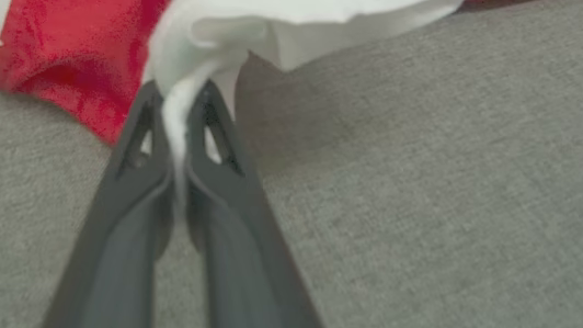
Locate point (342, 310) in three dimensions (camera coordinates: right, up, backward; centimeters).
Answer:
(1.2, -3.7, -14.6)

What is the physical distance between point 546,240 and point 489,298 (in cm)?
2.7

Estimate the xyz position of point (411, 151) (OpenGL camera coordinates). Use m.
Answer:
(0.037, 0.004, -0.176)

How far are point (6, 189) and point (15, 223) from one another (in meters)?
0.012

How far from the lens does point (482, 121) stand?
18.8 centimetres

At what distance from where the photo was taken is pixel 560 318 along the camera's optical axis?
15.5 centimetres

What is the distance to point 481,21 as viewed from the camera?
217 millimetres

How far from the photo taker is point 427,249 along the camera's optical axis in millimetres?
159

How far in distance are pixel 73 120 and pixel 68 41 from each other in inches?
1.01

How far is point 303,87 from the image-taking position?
7.28 inches

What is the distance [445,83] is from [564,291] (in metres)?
0.073

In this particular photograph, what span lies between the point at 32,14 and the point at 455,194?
5.50 inches

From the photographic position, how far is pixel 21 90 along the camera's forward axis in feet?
0.543

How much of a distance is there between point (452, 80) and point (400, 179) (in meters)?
0.049

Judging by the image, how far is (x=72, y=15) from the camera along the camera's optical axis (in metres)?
0.155

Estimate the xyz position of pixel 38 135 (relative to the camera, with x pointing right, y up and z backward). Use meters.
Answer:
(-0.079, 0.008, -0.158)

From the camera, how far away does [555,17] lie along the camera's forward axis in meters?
0.224

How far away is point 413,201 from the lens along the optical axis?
16.7cm
